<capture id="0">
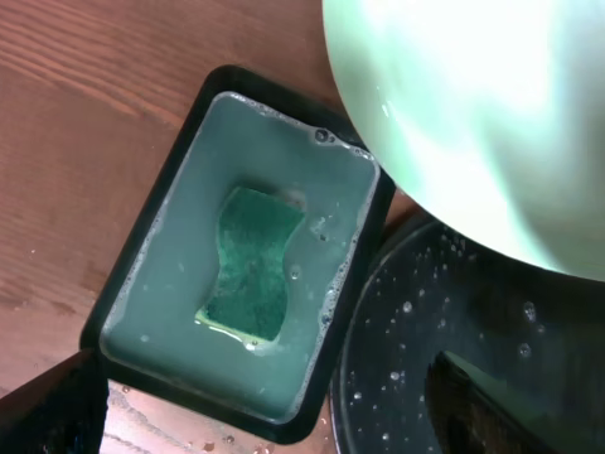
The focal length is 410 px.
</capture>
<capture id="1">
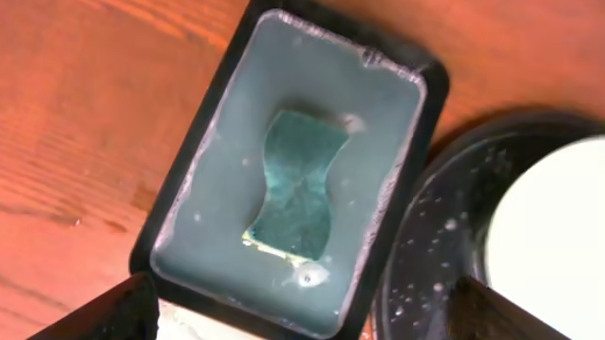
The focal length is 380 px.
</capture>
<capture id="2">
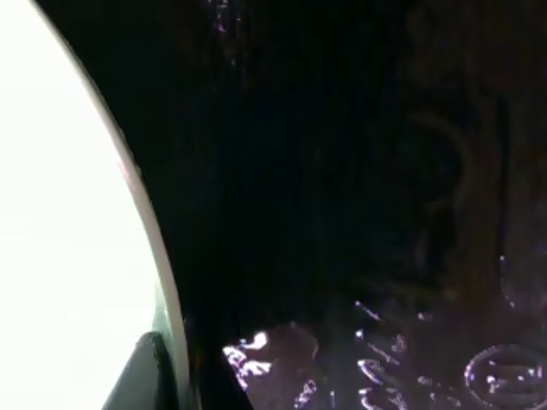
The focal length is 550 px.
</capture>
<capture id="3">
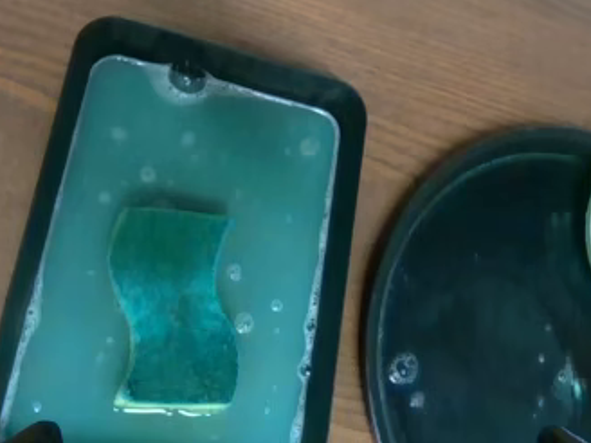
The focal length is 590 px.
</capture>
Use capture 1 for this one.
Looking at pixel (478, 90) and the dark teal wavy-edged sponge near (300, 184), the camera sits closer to the dark teal wavy-edged sponge near (300, 184).
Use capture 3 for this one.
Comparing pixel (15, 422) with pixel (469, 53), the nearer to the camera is pixel (15, 422).
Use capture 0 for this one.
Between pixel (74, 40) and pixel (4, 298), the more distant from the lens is pixel (74, 40).
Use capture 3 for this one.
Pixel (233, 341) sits 35cm from the camera.
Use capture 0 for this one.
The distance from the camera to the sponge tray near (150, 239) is 34cm.
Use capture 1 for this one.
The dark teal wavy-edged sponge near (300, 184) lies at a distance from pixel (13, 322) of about 26cm.
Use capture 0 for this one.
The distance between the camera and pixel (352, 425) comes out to 35cm.
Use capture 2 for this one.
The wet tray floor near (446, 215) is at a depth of 9cm.
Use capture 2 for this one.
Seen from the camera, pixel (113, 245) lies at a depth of 9cm.
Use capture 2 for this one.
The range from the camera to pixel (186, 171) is 9cm.
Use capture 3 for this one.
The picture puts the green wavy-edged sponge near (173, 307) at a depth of 34cm.
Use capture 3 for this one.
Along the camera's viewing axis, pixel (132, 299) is 34cm out.
